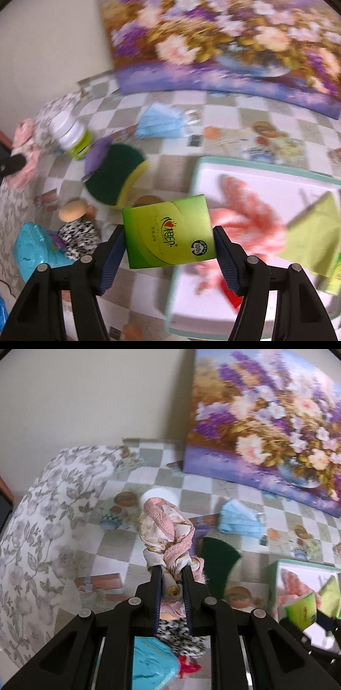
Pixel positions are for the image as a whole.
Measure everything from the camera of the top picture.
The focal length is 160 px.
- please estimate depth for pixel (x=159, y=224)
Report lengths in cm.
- 10.4 centimeters or so.
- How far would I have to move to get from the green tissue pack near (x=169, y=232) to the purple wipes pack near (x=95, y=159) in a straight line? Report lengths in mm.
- It's about 192 millimeters.
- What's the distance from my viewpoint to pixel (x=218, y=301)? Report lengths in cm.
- Maybe 14.5 centimeters.
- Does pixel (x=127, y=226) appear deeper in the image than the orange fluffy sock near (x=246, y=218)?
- No.
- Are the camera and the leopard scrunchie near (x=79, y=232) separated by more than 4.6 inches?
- Yes.
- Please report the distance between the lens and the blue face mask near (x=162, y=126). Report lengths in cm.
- Its depth is about 25.4 centimeters.
